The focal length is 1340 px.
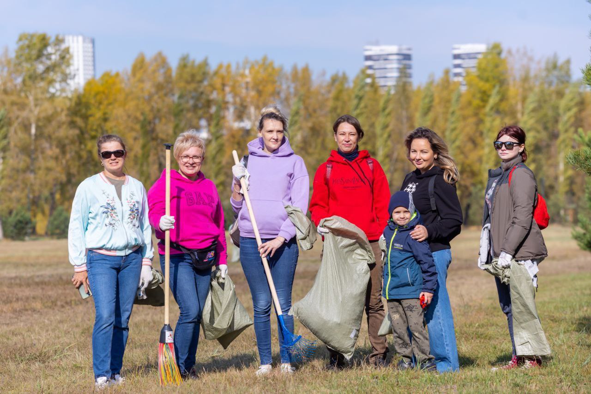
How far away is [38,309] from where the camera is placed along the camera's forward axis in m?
22.2

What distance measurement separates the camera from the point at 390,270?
37.2ft

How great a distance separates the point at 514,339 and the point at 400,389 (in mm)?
1783

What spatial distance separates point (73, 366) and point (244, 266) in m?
2.59

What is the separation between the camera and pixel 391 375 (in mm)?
11070

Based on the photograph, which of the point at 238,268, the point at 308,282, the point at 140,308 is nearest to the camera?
the point at 140,308

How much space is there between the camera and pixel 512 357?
41.8 feet

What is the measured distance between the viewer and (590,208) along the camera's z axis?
31016mm

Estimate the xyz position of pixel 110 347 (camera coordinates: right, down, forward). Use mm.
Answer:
(-1528, 1237, 11047)

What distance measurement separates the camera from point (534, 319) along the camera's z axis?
11.4m

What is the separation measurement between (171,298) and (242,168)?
1542cm

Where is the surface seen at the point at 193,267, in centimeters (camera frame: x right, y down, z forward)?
(-88, 61, 1161)

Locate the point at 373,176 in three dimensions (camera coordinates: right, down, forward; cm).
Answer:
(71, -18, 1209)

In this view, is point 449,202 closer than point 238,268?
Yes

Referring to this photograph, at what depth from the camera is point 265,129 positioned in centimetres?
1163

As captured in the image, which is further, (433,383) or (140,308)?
(140,308)

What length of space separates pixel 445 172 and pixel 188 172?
7.30 ft

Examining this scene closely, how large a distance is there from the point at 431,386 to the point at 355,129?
2.75 metres

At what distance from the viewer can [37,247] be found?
6200 cm

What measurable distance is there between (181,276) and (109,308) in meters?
0.80

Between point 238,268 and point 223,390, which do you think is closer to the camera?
point 223,390

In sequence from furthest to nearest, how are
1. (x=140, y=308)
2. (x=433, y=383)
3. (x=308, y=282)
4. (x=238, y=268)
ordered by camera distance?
(x=238, y=268)
(x=308, y=282)
(x=140, y=308)
(x=433, y=383)

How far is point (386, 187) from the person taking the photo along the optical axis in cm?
1223
